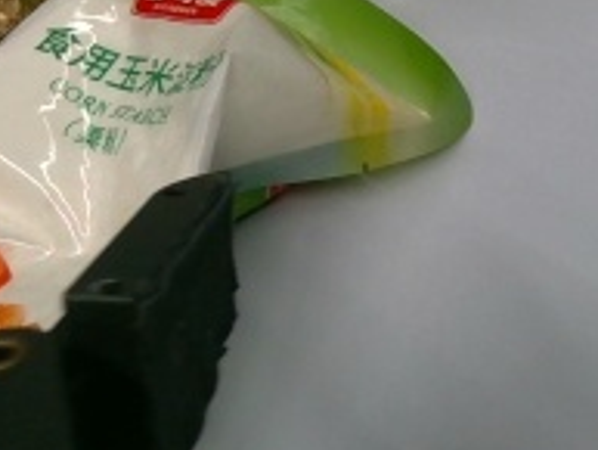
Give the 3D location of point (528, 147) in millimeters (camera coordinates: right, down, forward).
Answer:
(70, -24, 198)

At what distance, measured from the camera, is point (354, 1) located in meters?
0.190

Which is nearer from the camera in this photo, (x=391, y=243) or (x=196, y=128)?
(x=196, y=128)

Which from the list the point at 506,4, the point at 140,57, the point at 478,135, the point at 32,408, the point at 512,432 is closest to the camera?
the point at 32,408

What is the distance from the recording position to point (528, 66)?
220 mm

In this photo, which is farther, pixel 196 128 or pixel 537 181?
pixel 537 181

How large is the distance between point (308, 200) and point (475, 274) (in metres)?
0.052

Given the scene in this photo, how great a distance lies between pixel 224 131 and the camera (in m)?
0.171

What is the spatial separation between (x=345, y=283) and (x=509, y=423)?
0.052 meters

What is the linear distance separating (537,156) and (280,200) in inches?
3.06

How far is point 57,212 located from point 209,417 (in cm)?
5.9

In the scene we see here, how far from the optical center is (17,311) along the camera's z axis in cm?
15.2

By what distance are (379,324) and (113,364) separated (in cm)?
10.6

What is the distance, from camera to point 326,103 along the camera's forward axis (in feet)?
0.582

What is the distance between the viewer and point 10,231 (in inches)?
6.44

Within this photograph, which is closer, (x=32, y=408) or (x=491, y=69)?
(x=32, y=408)

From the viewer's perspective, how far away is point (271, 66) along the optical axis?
171 millimetres

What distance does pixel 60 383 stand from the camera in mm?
65

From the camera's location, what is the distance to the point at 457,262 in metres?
0.177

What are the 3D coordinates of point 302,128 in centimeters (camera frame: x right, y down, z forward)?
(0.1, -2.5, 17.7)

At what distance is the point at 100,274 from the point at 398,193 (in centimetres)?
12.8

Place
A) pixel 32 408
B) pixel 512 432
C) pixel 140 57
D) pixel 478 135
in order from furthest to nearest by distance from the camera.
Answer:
1. pixel 478 135
2. pixel 140 57
3. pixel 512 432
4. pixel 32 408

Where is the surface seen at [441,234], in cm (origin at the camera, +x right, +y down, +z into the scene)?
(3.9, 0.2, 18.3)
